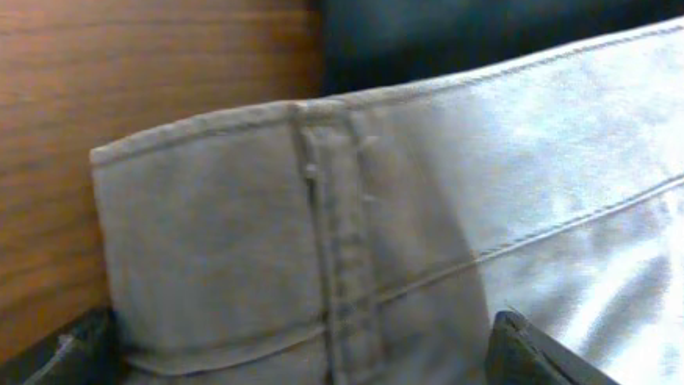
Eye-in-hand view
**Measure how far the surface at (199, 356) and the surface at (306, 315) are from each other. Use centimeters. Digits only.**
2.0

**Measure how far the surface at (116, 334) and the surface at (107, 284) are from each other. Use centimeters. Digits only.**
1.0

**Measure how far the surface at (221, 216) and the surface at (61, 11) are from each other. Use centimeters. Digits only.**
5.8

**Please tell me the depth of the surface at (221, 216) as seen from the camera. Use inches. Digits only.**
3.5

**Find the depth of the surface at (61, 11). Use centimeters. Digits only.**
10.0

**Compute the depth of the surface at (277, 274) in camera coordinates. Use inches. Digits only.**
3.6

